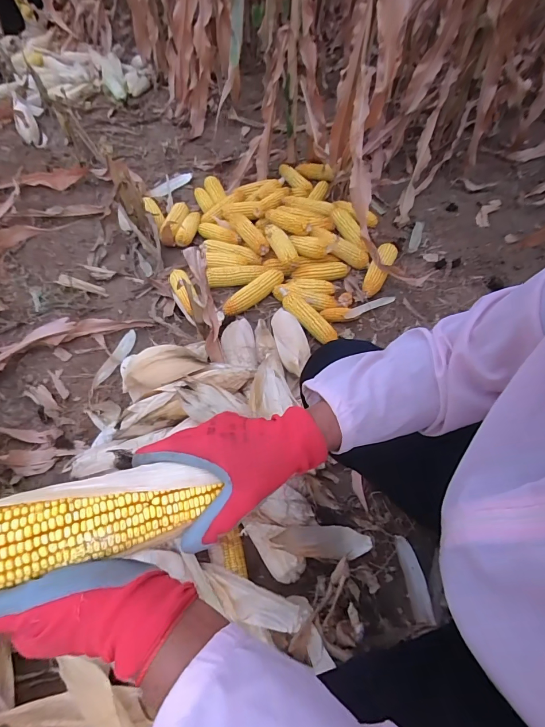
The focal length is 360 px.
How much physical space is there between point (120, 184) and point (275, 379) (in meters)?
0.84

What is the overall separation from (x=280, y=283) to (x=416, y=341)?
2.378ft

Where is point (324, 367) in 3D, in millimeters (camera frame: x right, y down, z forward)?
(62, 4, 426)

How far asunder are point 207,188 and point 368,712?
149.8cm

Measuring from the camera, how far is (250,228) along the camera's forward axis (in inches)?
46.40

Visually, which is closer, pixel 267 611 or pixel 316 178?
pixel 267 611

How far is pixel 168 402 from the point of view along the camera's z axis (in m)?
0.69

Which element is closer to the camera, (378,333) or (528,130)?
(378,333)

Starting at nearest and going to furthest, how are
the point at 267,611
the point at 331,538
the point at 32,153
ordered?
the point at 267,611
the point at 331,538
the point at 32,153

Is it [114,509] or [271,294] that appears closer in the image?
[114,509]

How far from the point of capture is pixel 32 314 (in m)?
1.03

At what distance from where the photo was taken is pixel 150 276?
1.16m

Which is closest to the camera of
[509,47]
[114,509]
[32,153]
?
[114,509]

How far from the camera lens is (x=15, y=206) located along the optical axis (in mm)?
1264

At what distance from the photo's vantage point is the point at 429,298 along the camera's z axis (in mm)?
1084

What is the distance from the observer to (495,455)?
0.31m

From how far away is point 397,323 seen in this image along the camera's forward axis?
1.01 m

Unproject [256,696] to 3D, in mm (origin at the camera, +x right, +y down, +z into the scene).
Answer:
(-9, 196, 211)

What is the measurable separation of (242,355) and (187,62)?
175.5 cm

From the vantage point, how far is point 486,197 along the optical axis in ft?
4.76

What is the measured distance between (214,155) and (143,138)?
45.1 cm

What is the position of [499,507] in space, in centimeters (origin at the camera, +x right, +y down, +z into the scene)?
(18.3, 11.6, 29.0)

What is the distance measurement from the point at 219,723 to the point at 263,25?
1570 millimetres
